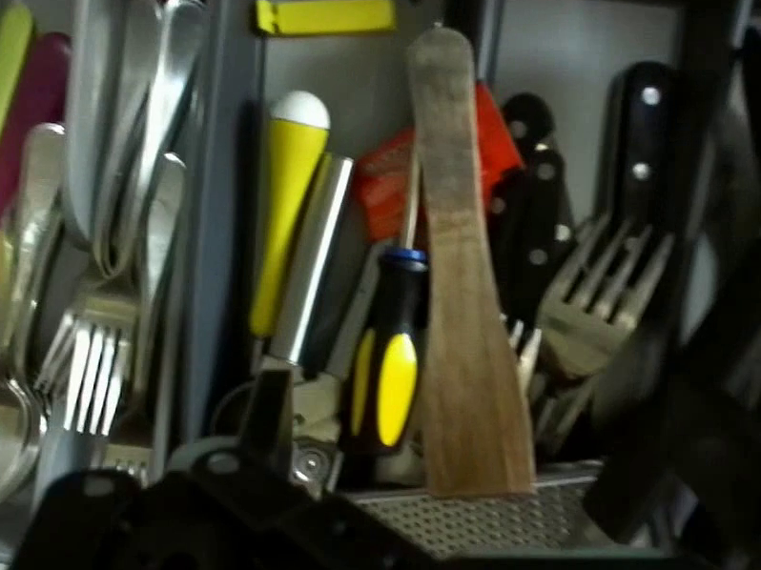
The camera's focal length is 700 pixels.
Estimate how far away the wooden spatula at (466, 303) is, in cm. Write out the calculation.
True span ~ 20.7 cm
Opposite edges: (447, 29), (481, 497)
Span in the image = sqrt((481 - 447)**2 + (497 - 29)**2) = 469 px
Distance from the camera = focal length * true span / span in the image = 700 * 20.7 / 469 = 30.9 cm
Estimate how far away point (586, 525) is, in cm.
29.7
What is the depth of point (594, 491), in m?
0.291
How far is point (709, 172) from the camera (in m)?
0.308
